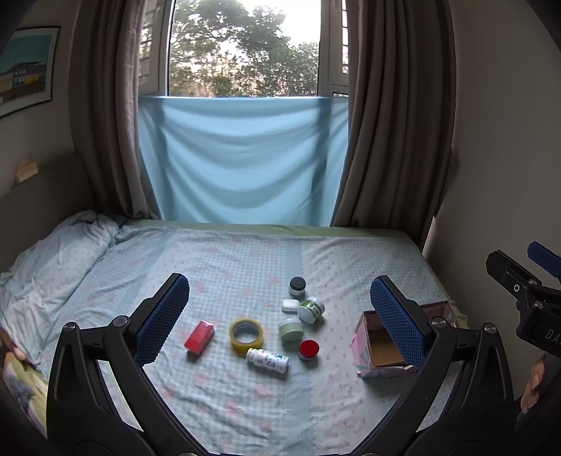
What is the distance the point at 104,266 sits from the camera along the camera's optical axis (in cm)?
81.0

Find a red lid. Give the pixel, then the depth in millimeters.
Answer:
[308,349], 525 millimeters

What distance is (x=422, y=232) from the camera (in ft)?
3.514

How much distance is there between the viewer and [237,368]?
19.69 inches

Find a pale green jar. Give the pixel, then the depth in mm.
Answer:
(290, 329), 573 mm

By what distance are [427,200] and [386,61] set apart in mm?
771

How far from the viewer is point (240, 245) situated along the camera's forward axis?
1.035 m

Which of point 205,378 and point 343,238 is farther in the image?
point 343,238

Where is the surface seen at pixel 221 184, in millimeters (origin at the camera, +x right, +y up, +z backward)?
(-340, 203, -1214)

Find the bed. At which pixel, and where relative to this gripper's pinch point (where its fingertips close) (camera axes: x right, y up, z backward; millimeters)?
[245,267], offset (-144, -172, -775)

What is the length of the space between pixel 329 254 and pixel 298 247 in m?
0.153

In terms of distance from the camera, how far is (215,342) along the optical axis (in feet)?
1.884

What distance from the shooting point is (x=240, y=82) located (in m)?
1.053

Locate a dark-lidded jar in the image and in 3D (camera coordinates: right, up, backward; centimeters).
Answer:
[297, 285], at (6.4, -23.5, -73.5)

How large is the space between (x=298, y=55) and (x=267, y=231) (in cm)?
102.2

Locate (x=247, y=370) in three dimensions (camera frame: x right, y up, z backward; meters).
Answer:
(-0.091, -0.433, -0.497)

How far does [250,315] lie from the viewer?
680 millimetres

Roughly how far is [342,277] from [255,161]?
75.1 cm

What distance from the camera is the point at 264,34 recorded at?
911mm

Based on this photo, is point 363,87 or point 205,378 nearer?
point 205,378

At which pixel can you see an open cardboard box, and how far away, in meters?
[382,346], 0.544 meters

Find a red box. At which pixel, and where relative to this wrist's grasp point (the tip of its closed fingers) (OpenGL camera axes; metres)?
(199, 336), offset (-0.238, -0.314, -0.410)

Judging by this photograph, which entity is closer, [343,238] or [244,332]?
[244,332]
